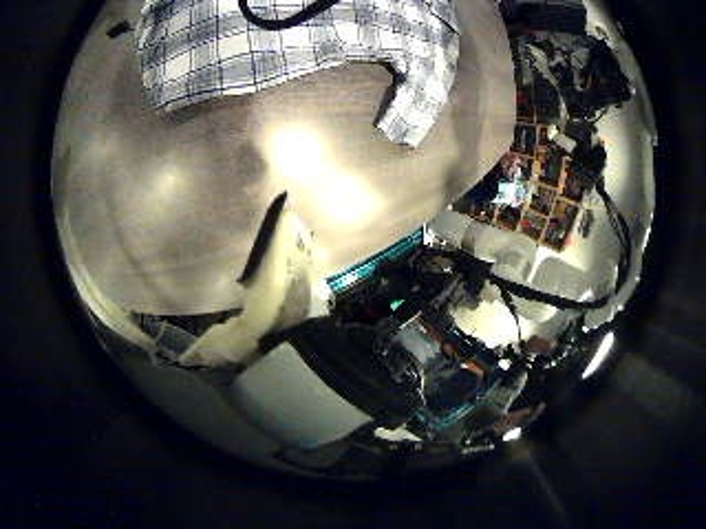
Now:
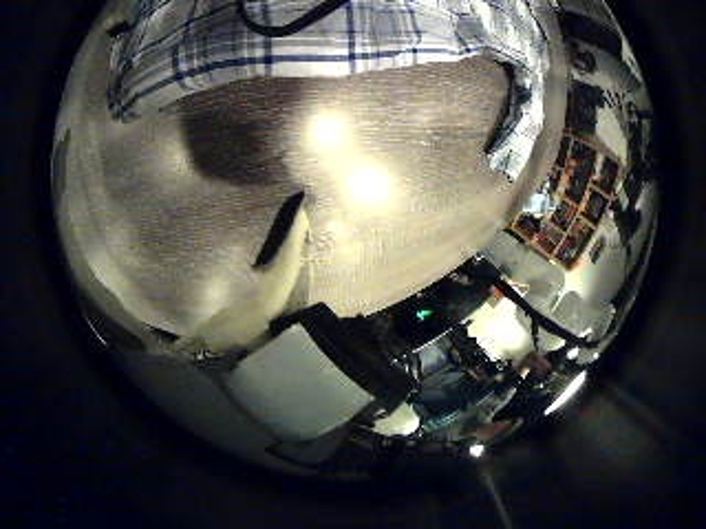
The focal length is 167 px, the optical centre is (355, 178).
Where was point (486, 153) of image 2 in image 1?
[374, 126]
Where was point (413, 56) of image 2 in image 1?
[286, 76]
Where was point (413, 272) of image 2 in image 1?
[342, 231]
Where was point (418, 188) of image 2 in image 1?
[314, 151]
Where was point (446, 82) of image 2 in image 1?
[321, 85]
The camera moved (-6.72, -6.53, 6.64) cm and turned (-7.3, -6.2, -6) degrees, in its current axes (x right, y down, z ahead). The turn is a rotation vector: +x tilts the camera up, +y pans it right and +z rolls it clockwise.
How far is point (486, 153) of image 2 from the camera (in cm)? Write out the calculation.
In image 1: (374, 126)
Lens distortion: too large to triangulate
Depth ≈ 13.5 cm
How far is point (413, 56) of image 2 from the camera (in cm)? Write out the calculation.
In image 1: (286, 76)
Lens distortion: too large to triangulate
Depth ≈ 6.3 cm
